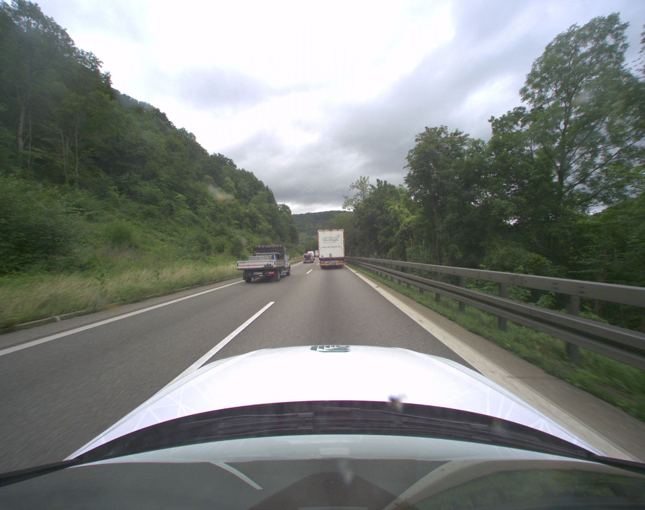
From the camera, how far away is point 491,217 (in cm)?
1284

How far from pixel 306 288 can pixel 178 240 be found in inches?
1692

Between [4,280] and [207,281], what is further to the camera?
[207,281]

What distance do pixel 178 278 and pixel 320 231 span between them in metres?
13.7

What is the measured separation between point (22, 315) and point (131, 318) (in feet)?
6.66

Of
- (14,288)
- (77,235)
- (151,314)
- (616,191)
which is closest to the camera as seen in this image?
(151,314)

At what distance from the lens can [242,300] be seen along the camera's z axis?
832 cm

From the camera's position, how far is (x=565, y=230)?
555 inches

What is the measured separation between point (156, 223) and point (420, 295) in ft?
195

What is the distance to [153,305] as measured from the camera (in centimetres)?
796

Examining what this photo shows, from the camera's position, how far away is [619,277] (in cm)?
895

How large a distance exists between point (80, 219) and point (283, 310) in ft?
41.9

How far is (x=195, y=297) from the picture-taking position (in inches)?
370

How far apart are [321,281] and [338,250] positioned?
9.68 metres

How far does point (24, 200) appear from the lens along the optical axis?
9746mm

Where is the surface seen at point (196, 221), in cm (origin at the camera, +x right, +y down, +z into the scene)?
(-3481, -862, 6460)

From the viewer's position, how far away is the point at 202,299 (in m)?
8.90

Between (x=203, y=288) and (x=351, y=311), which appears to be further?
(x=203, y=288)

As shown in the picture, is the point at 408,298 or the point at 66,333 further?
the point at 408,298

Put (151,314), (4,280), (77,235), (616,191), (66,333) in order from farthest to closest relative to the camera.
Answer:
(616,191)
(77,235)
(4,280)
(151,314)
(66,333)

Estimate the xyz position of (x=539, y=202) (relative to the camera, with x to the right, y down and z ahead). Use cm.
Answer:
(1173, -278, 1332)

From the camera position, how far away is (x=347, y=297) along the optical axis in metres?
8.46

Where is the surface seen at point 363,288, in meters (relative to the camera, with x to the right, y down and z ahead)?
(1.60, 1.50, 10.44)
